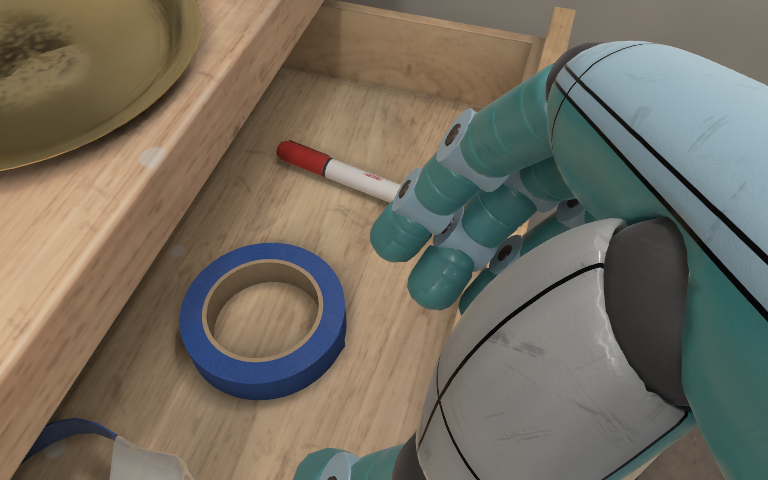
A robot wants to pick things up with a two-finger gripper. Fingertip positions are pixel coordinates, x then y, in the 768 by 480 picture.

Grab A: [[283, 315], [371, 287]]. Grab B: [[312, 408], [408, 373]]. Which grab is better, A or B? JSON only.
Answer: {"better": "A", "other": "misses"}

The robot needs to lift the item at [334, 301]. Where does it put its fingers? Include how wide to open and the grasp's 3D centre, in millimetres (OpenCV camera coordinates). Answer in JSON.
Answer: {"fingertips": [[293, 324], [306, 236]], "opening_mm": 79, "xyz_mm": [-62, 28, 475]}

